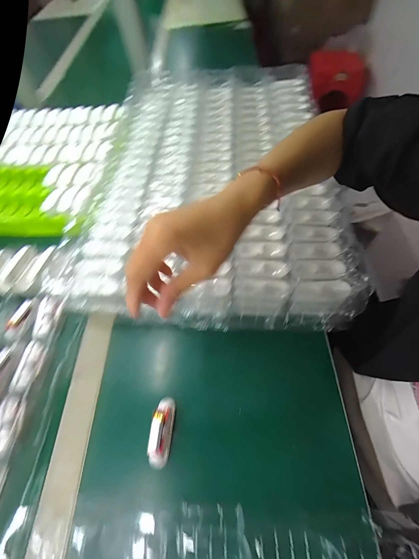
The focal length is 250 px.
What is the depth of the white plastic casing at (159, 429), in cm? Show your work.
Edge pixels: (166, 397), (155, 468)
True span ≈ 8.2 cm
Span in pixels = sqrt((166 - 155)^2 + (468 - 397)^2) = 72 px
Distance = focal length * true span / span in pixels = 250 * 8.2 / 72 = 28.5 cm
